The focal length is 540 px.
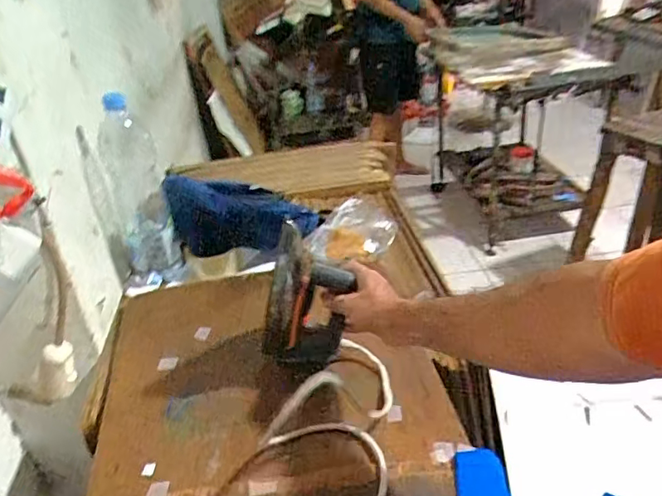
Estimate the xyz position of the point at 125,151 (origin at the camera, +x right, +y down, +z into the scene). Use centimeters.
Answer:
(-34.2, -16.1, 89.7)

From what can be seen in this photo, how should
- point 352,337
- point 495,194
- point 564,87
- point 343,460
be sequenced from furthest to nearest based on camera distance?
1. point 495,194
2. point 564,87
3. point 352,337
4. point 343,460

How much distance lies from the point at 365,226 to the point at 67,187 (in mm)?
504

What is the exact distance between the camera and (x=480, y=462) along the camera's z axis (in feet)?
2.037

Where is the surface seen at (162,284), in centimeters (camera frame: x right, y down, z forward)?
(-31.0, 6.8, 98.8)

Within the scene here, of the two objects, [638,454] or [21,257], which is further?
[638,454]

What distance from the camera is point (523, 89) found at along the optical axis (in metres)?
2.163

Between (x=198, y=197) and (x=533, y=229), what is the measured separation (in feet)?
6.561

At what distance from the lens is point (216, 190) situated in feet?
3.243

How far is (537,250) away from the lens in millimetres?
2553

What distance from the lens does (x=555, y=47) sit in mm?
2487

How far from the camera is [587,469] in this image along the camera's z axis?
4.952ft

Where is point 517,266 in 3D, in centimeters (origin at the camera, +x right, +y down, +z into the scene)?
(84.6, 8.5, 244.2)

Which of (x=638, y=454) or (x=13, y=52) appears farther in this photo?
(x=638, y=454)

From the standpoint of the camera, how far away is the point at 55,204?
29.41 inches

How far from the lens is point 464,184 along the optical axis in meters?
2.621

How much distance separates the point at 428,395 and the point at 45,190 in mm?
574

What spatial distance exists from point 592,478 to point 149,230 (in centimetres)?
136.9

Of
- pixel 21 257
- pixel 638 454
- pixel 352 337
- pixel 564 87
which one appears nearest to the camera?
pixel 21 257

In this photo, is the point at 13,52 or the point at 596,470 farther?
the point at 596,470

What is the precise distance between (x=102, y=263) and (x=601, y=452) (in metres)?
1.391

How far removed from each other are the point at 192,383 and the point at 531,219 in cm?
210.1

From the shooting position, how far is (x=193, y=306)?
34.67 inches
